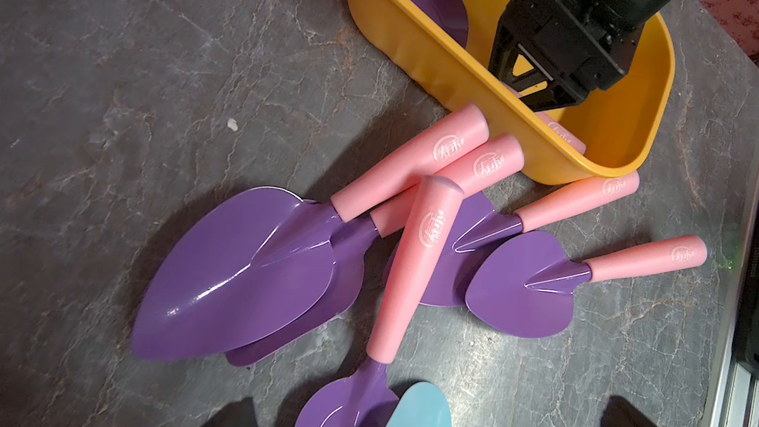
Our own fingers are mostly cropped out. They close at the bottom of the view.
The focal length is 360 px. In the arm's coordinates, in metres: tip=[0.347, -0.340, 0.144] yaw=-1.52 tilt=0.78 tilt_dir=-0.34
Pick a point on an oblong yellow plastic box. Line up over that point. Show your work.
Oblong yellow plastic box: pixel (614, 120)
Spot straight below the gripper: (349, 355)
Offset right in the picture ≈ 0.199 m
Offset up in the picture ≈ 0.162 m
Picture right, in the arm's axes = (cos(yaw), sin(yaw)) = (cos(-1.52), sin(-1.52)) = (0.051, -0.999)
Picture up, in the arm's axes = (-sin(yaw), cos(yaw)) = (0.999, 0.051)
Move = offset right * picture right + offset up * picture up = 0.199 * (0.051, -0.999) + 0.162 * (0.999, 0.051) = (0.172, -0.191) m
Target = tip + move = (0.347, -0.340) + (0.172, -0.191) = (0.519, -0.531) m
Distance to move = sqrt(0.172^2 + (-0.191)^2) = 0.257 m
Already lined up (within 0.02 m)? 0.257 >= 0.02, so no
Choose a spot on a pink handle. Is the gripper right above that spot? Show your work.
Pink handle: pixel (459, 132)
Spot straight below the gripper: (349, 355)
Offset right in the picture ≈ 0.051 m
Offset up in the picture ≈ 0.121 m
Picture right, in the arm's axes = (cos(yaw), sin(yaw)) = (cos(-1.52), sin(-1.52)) = (0.051, -0.999)
Picture up, in the arm's axes = (-sin(yaw), cos(yaw)) = (0.999, 0.051)
Move = offset right * picture right + offset up * picture up = 0.051 * (0.051, -0.999) + 0.121 * (0.999, 0.051) = (0.123, -0.045) m
Target = tip + move = (0.347, -0.340) + (0.123, -0.045) = (0.470, -0.385) m
Distance to move = sqrt(0.123^2 + (-0.045)^2) = 0.131 m
Lined up (within 0.02 m)? 0.131 >= 0.02, so no
